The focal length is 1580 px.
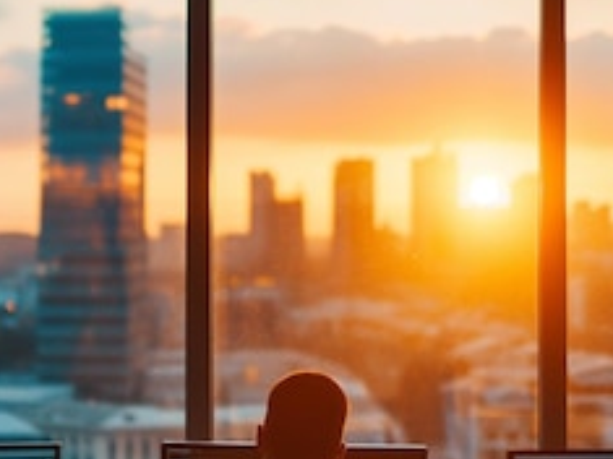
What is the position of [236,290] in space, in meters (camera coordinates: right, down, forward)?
(-0.22, 0.19, 4.85)

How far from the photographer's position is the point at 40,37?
491 centimetres

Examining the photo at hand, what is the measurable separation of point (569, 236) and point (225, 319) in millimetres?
1085

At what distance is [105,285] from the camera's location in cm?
488

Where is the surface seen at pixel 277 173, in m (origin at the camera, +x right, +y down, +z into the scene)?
(-0.09, -0.17, 4.92)

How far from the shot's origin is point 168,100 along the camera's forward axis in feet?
15.9

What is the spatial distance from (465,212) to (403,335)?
1.39 ft

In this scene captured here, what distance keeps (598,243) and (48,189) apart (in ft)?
5.58

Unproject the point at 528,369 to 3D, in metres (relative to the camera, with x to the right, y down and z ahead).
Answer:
(0.68, 0.43, 4.80)

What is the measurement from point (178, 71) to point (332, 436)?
1.93m

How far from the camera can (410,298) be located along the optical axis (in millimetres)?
4856

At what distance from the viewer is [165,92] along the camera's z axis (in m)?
4.86

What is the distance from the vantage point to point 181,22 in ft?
16.0

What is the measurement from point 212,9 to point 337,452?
6.58 ft

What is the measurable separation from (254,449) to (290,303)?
0.84 meters

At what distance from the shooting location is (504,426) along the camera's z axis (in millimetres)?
4795

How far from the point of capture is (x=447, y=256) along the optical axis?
16.0 ft

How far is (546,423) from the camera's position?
4.75 meters
